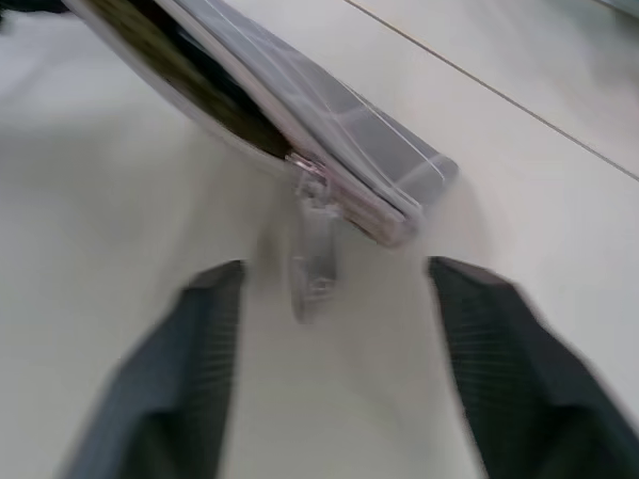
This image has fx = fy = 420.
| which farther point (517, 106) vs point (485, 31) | point (485, 31) |
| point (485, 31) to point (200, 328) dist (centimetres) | 32.9 |
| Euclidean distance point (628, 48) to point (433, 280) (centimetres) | 30.1 |
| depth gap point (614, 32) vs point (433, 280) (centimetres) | 20.1 |
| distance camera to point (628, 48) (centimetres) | 28.9 |
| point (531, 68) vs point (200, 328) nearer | point (200, 328) |
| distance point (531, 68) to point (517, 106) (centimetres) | 4.2 |
